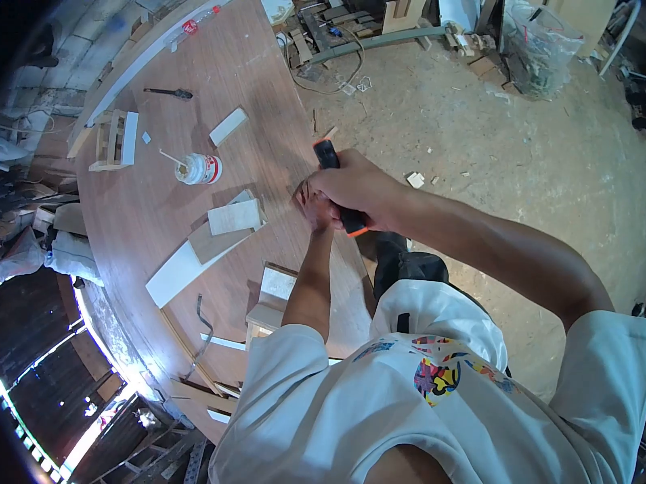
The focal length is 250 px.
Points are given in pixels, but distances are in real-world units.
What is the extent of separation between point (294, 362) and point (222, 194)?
0.533 meters

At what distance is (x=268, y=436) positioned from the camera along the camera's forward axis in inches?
6.71

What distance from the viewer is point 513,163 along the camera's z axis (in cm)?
112.2

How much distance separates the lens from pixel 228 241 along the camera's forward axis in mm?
651

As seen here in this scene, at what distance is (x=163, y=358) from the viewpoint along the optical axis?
0.871 meters

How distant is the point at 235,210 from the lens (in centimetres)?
60.0

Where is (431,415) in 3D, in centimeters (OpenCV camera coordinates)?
(8.6, 14.6, 15.5)

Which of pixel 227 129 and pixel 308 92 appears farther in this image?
pixel 308 92

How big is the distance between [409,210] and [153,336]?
1.138 meters

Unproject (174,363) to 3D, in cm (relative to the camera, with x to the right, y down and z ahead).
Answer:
(-67.1, 51.6, 85.5)

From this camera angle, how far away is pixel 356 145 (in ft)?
4.160

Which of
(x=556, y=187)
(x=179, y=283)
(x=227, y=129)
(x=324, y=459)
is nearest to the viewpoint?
(x=324, y=459)

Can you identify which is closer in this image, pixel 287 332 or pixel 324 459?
pixel 324 459

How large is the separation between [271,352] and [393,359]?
0.513 feet

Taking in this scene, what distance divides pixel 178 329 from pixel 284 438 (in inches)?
32.54

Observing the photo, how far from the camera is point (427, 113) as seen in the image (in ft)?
3.814

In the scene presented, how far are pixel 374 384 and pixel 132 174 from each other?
1.023 metres

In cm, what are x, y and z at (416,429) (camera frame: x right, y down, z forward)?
(6.9, 14.9, 14.4)

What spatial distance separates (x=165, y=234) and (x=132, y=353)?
2476 mm

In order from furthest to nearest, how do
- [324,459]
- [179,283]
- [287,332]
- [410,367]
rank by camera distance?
[179,283] > [287,332] > [410,367] > [324,459]

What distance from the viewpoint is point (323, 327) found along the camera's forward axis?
376 mm

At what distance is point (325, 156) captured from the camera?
0.877 ft

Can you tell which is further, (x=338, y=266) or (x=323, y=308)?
(x=338, y=266)
